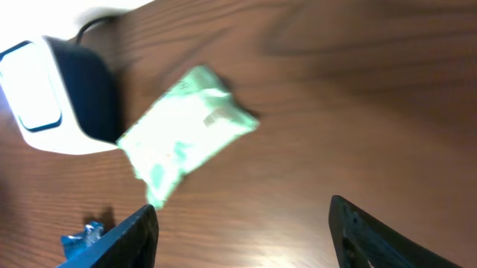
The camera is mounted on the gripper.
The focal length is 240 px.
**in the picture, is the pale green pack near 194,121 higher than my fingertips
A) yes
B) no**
A

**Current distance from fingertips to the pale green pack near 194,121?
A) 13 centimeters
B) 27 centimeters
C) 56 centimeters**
A

